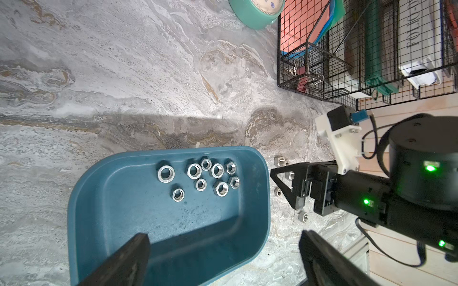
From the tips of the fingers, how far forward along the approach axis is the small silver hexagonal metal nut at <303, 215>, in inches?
Estimated 8.6in.

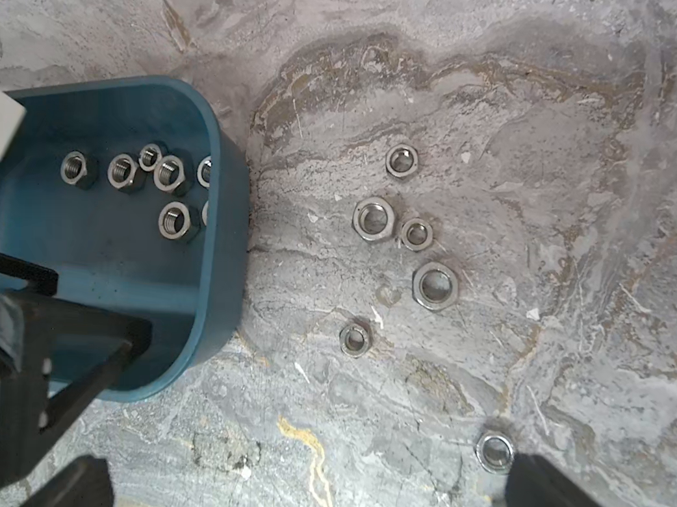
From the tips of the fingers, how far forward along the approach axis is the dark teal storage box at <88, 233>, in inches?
Estimated 8.7in.

